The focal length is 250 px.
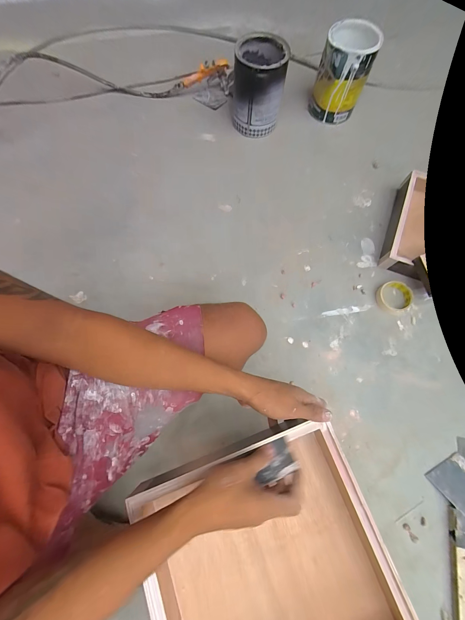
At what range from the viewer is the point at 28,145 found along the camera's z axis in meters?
0.974

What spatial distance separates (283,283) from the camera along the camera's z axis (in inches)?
28.29

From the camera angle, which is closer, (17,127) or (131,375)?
(131,375)

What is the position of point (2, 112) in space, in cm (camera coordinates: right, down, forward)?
(-89.9, -77.3, 96.6)

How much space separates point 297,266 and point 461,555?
0.752 metres

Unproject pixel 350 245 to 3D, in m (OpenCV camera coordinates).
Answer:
(0.360, -0.198, 0.755)

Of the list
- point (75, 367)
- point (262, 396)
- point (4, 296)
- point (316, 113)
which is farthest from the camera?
point (316, 113)

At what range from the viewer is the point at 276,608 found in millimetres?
349

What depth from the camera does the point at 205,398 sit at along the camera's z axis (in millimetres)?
630

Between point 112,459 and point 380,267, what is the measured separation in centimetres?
80.6

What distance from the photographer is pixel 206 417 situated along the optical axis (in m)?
0.627

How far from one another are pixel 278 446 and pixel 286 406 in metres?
0.063

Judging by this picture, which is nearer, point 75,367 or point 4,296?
point 4,296

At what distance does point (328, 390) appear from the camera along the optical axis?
64.1 cm

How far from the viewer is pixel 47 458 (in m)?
0.302

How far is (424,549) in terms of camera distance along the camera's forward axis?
0.547m

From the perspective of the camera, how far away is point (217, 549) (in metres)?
0.371

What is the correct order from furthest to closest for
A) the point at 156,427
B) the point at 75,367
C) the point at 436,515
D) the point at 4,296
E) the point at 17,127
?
the point at 17,127, the point at 436,515, the point at 156,427, the point at 75,367, the point at 4,296

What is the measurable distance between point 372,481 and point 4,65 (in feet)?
5.232

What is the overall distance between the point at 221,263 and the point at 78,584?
2.133ft

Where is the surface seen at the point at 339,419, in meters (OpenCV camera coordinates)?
(0.267, 0.274, 0.618)

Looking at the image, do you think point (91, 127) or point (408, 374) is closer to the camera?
point (408, 374)

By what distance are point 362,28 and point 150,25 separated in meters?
0.921
